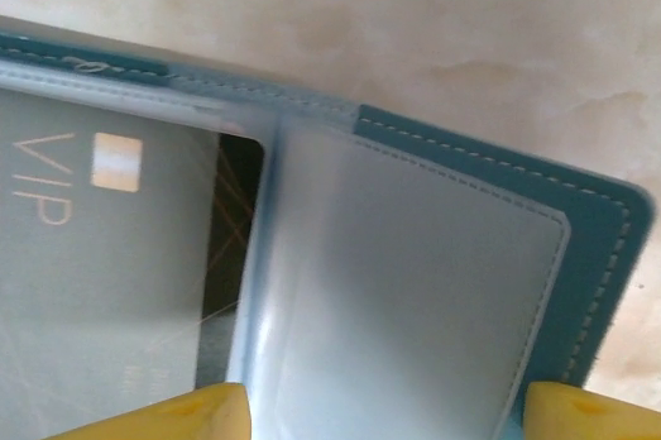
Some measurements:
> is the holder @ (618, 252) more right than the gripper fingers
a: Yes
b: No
a
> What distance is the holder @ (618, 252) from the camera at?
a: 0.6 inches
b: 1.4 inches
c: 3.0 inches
c
